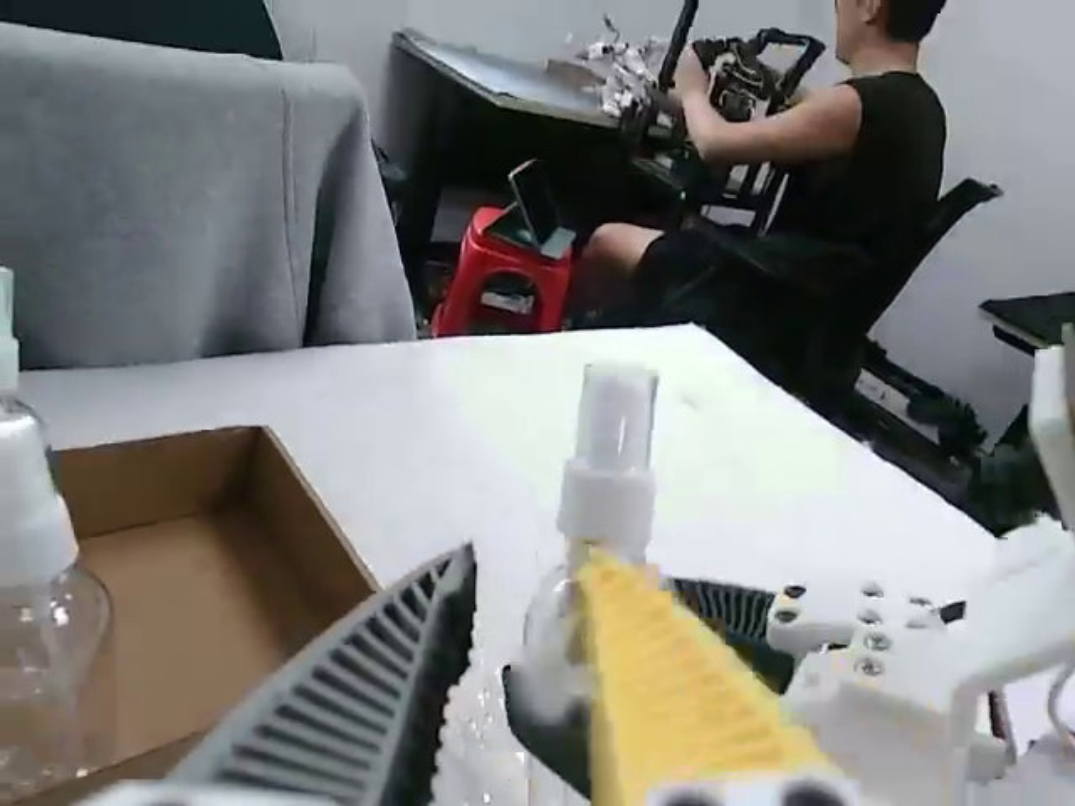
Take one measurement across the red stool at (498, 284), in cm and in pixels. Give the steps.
True size ≈ 26.0 cm
Endpoints: (457, 268), (563, 309)
Size in pixels = √((563 − 457)² + (309 − 268)²) = 114 px
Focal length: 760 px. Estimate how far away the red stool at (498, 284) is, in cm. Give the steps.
Depth = focal length × true size ÷ size in pixels = 760 × 26.0 ÷ 114 = 173.3 cm
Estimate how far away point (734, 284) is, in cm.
160.9
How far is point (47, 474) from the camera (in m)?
0.20
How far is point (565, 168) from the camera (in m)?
2.13
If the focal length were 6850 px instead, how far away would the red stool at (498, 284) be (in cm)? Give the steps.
Depth = focal length × true size ÷ size in pixels = 6850 × 26.0 ÷ 114 = 1562.3 cm
